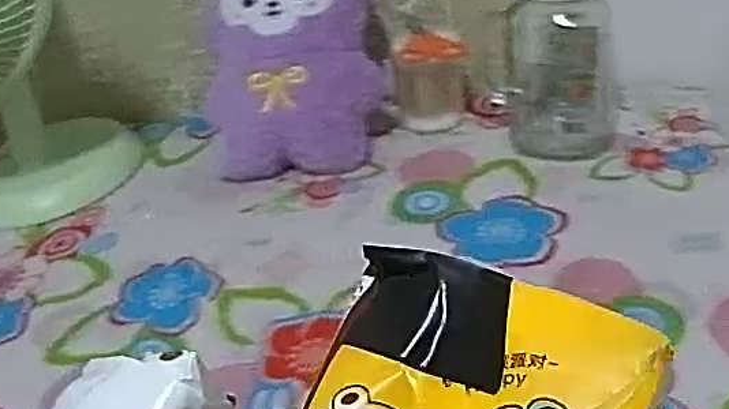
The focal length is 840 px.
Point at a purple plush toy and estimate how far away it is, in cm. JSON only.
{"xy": [296, 93], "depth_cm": 61.8}
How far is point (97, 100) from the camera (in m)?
0.771
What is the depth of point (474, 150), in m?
0.657
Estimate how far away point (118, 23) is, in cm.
72.9
